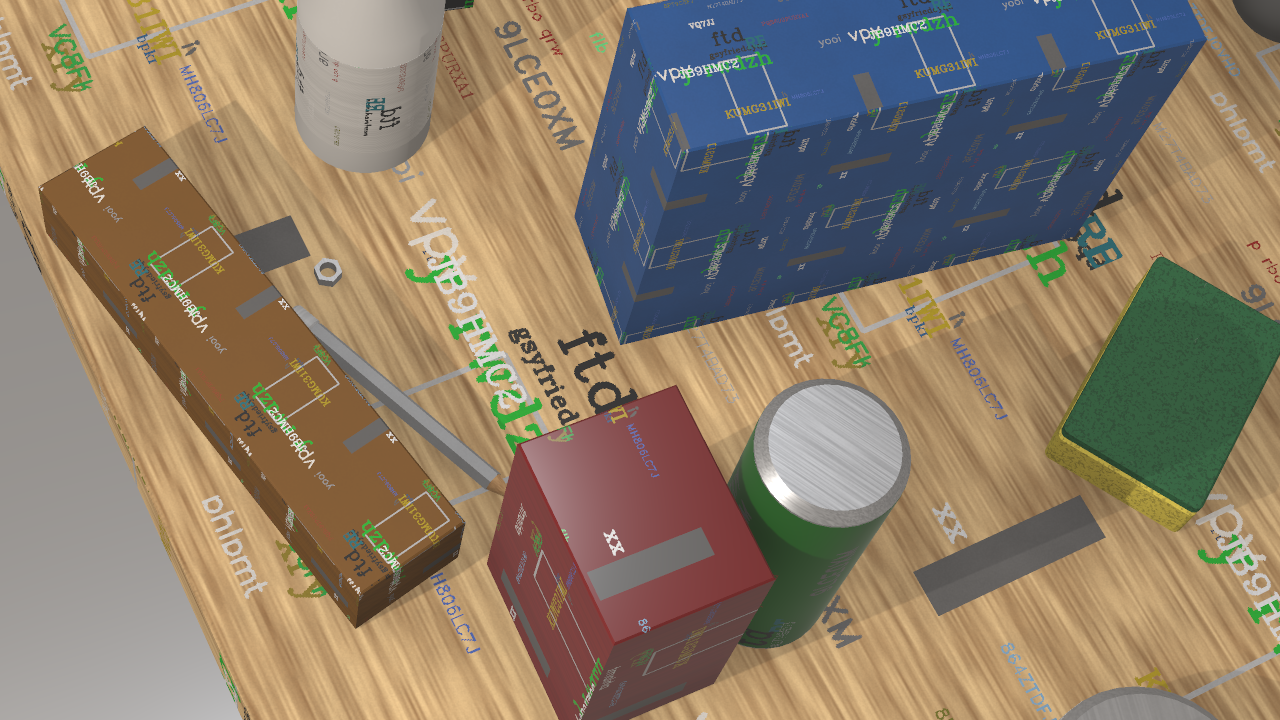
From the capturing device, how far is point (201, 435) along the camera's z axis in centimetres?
85.1

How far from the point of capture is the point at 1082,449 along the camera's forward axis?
881 millimetres

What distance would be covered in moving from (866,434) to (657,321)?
0.529ft

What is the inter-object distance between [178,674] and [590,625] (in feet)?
2.617

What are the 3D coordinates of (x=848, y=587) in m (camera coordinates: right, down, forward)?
(0.080, 0.087, 0.864)

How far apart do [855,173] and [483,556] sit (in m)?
0.199

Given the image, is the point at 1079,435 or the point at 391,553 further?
the point at 1079,435

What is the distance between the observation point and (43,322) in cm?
156.4

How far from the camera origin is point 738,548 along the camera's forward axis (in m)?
0.739

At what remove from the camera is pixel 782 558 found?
30.02 inches

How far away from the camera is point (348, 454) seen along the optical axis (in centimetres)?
81.6

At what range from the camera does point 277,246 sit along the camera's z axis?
0.890 meters

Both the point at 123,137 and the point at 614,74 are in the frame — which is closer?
the point at 614,74

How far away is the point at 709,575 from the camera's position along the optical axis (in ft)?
2.405

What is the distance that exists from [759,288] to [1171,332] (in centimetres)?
16.7

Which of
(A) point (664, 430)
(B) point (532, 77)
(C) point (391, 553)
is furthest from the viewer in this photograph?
(B) point (532, 77)

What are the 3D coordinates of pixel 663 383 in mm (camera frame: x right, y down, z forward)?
(9, 9, 889)
